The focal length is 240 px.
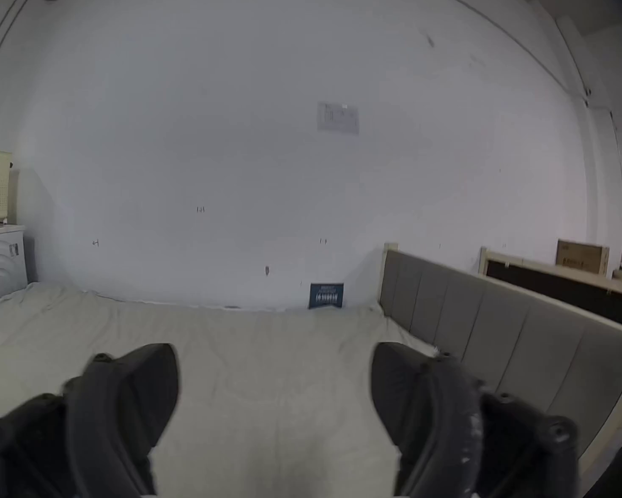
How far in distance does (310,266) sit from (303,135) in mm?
658

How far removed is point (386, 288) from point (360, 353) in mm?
452

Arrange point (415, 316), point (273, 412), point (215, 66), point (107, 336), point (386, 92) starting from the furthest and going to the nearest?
point (386, 92) > point (215, 66) > point (415, 316) > point (107, 336) > point (273, 412)

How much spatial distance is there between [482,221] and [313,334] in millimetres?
1399

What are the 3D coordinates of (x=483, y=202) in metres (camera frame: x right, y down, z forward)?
(1.216, -0.305, 1.401)

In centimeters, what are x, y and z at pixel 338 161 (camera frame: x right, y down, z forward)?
(14.6, -43.7, 116.2)

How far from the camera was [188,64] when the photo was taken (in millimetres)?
910

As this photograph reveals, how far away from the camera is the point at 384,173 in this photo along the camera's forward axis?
1220mm

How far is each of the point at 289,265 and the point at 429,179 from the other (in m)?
0.946

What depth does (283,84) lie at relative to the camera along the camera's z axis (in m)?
1.045

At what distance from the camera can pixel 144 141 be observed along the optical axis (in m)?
0.934

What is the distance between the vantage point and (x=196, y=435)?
35.6 cm

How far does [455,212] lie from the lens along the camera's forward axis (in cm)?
134.9

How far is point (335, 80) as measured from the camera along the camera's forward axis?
1.096 meters

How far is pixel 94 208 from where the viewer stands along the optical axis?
0.916 meters

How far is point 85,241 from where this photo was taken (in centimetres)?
92.5

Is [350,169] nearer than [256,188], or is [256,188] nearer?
[256,188]

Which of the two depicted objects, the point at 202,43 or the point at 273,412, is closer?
the point at 273,412

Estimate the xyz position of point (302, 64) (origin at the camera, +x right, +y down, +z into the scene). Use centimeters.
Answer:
(-1.1, -99.0, 104.6)

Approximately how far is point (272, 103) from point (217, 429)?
1.295 metres

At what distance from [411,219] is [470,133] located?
83.4 cm

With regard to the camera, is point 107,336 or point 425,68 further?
point 425,68

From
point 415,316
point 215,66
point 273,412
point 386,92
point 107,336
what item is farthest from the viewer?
point 386,92
